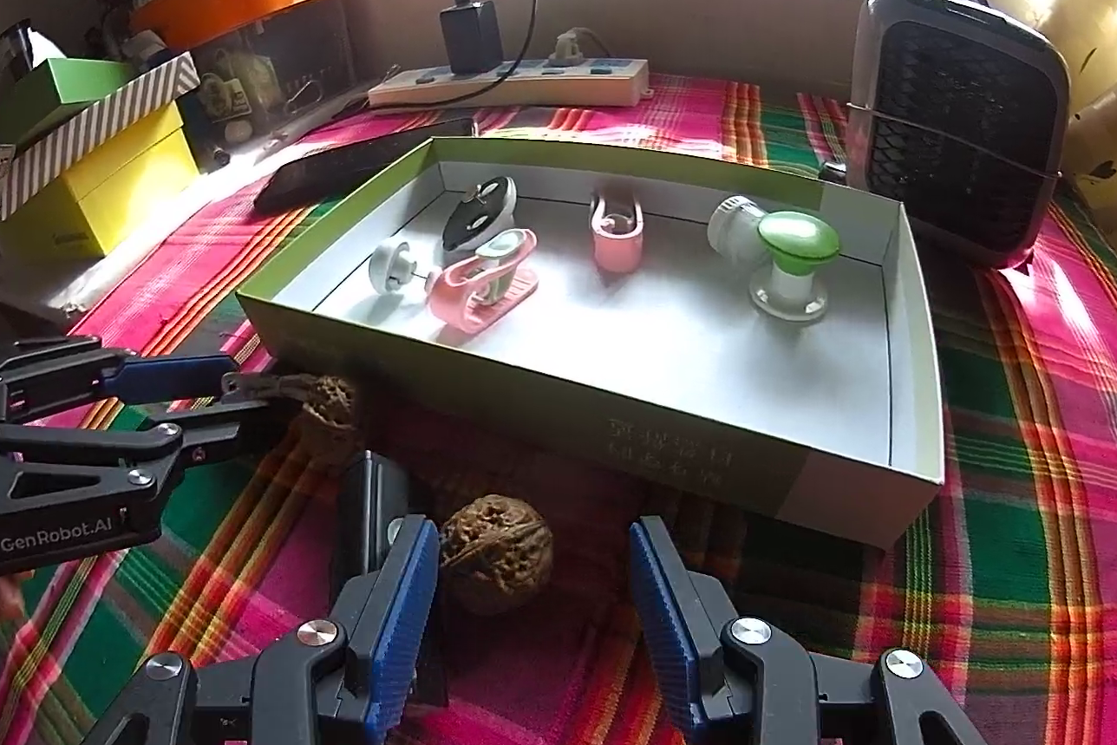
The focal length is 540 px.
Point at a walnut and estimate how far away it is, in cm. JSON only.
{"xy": [495, 543], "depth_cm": 11.9}
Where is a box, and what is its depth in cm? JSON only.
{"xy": [659, 375], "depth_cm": 17.7}
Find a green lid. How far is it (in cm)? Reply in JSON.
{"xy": [799, 242], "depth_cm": 16.9}
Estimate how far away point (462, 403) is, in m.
0.162
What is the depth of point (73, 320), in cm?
30.8
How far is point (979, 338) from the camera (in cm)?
16.9
